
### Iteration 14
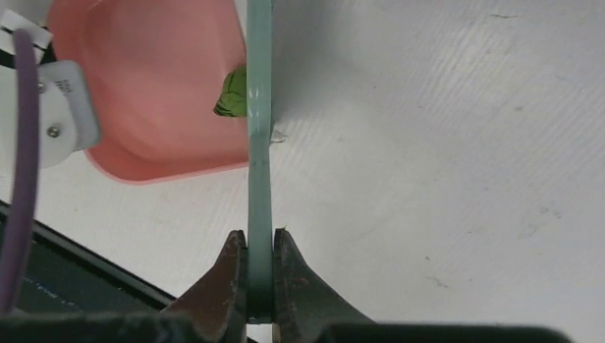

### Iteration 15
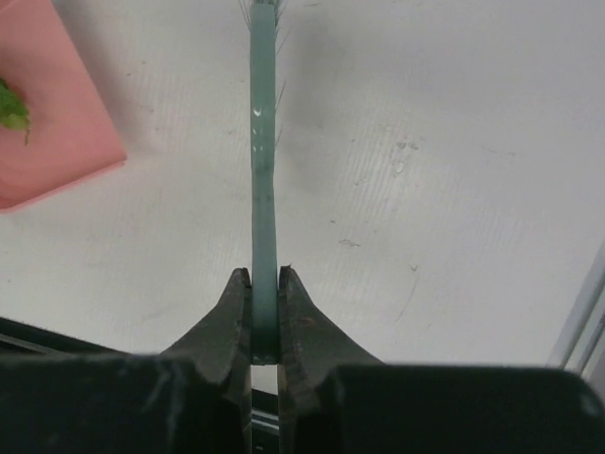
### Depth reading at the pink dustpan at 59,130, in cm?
roughly 34.1 cm

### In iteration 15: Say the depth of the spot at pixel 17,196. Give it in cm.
roughly 35.0 cm

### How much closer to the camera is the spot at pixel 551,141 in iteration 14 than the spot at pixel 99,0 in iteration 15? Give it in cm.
6.9 cm

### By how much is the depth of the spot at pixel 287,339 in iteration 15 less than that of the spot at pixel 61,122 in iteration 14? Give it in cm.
9.6 cm

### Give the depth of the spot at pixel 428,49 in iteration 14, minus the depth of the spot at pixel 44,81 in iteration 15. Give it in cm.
-6.3 cm

